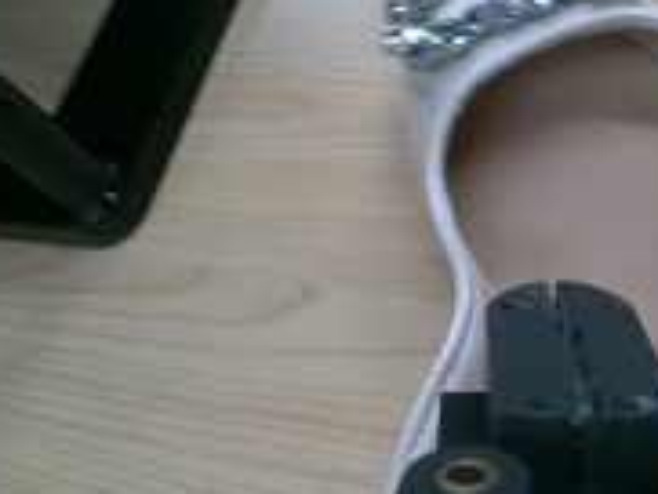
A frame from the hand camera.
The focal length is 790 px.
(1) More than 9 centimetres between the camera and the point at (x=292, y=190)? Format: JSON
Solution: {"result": true}
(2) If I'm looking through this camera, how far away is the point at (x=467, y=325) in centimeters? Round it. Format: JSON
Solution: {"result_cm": 18}
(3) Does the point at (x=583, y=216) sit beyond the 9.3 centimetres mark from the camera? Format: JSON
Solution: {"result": true}
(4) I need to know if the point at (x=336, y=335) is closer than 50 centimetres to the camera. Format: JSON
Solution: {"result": true}
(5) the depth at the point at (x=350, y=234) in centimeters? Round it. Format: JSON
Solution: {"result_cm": 21}
